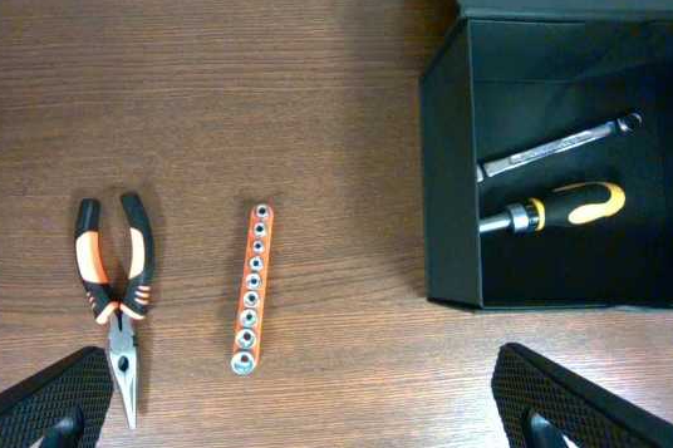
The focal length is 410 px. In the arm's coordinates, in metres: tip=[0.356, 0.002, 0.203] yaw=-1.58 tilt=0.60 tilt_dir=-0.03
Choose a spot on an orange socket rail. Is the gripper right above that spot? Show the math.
Orange socket rail: at (260, 229)
Going straight down, the gripper lands at: (297, 308)
Error right in the image ≈ -0.028 m
Error up in the image ≈ 0.058 m
Image right, in the arm's axes = (cos(yaw), sin(yaw)) = (cos(-1.58), sin(-1.58)) = (-0.009, -1.000)
Image up, in the arm's axes = (-sin(yaw), cos(yaw)) = (1.000, -0.009)
Move = error right · image right + error up · image up = -0.028 · (-0.009, -1.000) + 0.058 · (1.000, -0.009) = (0.058, 0.027) m
Target = tip + move = (0.356, 0.002) + (0.058, 0.027) = (0.414, 0.029) m
Distance to move = √(0.058² + 0.027²) = 0.064 m
Lined up (within 0.02 m)? 0.064 ≥ 0.02, so no
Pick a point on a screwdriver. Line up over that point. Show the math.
Screwdriver: at (581, 202)
Going straight down, the gripper lands at: (297, 308)
Error right in the image ≈ 0.203 m
Error up in the image ≈ 0.079 m
Image right, in the arm's axes = (cos(yaw), sin(yaw)) = (cos(-1.58), sin(-1.58)) = (-0.009, -1.000)
Image up, in the arm's axes = (-sin(yaw), cos(yaw)) = (1.000, -0.009)
Move = error right · image right + error up · image up = 0.203 · (-0.009, -1.000) + 0.079 · (1.000, -0.009) = (0.077, -0.204) m
Target = tip + move = (0.356, 0.002) + (0.077, -0.204) = (0.433, -0.202) m
Distance to move = √(0.077² + (-0.204)²) = 0.218 m
Lined up to begin with (within 0.02 m)? 0.218 ≥ 0.02, so no
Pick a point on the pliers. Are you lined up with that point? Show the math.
Pliers: at (112, 309)
Going straight down, the gripper lands at: (297, 308)
Error right in the image ≈ -0.130 m
Error up in the image ≈ -0.001 m
Image right, in the arm's axes = (cos(yaw), sin(yaw)) = (cos(-1.58), sin(-1.58)) = (-0.009, -1.000)
Image up, in the arm's axes = (-sin(yaw), cos(yaw)) = (1.000, -0.009)
Move = error right · image right + error up · image up = -0.130 · (-0.009, -1.000) + (-0.001) · (1.000, -0.009) = (0.000, 0.130) m
Target = tip + move = (0.356, 0.002) + (0.000, 0.130) = (0.356, 0.132) m
Distance to move = √(0.000² + 0.130²) = 0.130 m
Lined up (within 0.02 m)? 0.130 ≥ 0.02, so no
